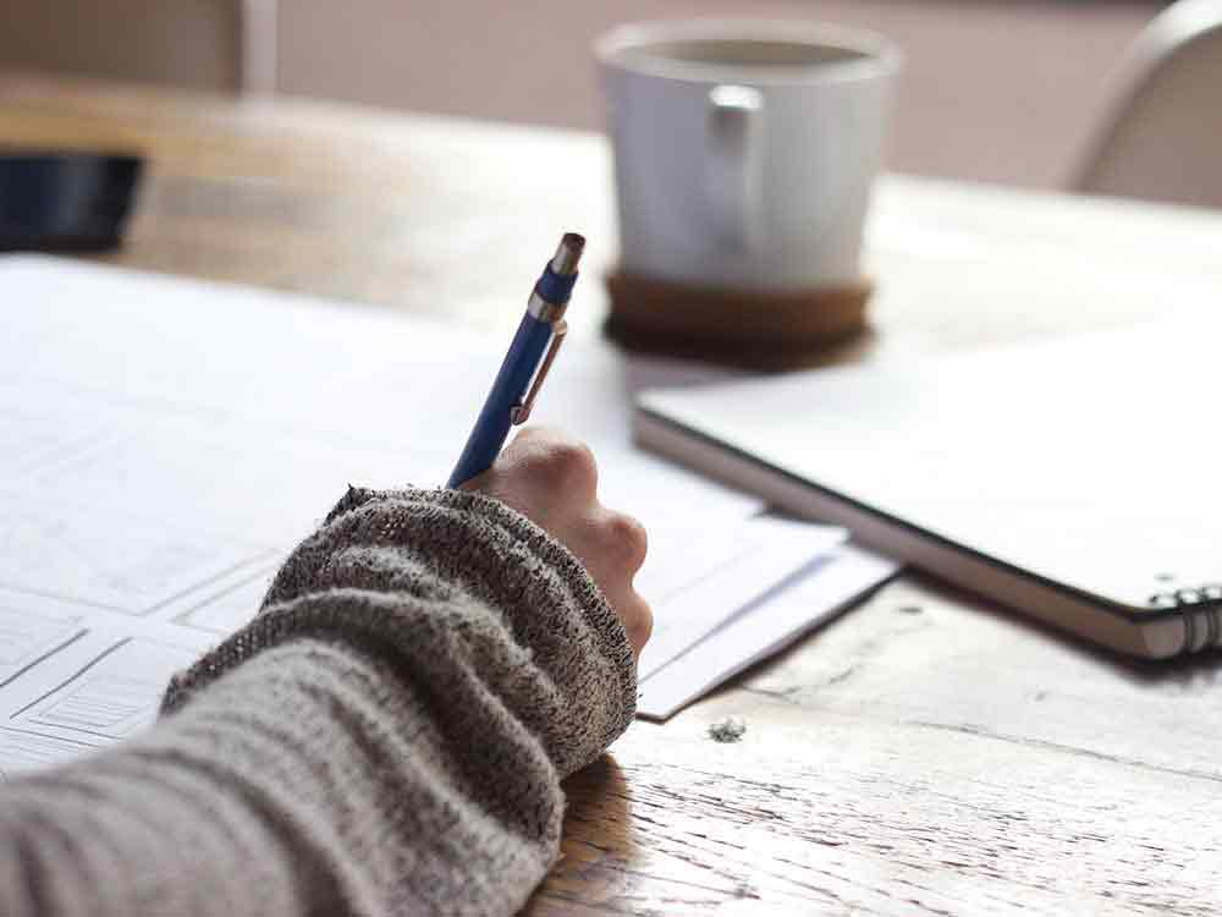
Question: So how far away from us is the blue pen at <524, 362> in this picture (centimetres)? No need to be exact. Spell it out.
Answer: sixty-three centimetres

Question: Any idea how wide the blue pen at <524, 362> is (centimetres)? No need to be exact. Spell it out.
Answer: one centimetre

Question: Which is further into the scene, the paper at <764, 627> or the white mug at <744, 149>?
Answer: the white mug

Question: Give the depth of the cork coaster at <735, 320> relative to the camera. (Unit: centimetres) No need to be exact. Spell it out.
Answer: ninety-four centimetres

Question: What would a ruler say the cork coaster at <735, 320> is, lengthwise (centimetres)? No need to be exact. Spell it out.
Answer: ten centimetres

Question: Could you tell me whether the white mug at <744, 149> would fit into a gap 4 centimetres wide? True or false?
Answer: false

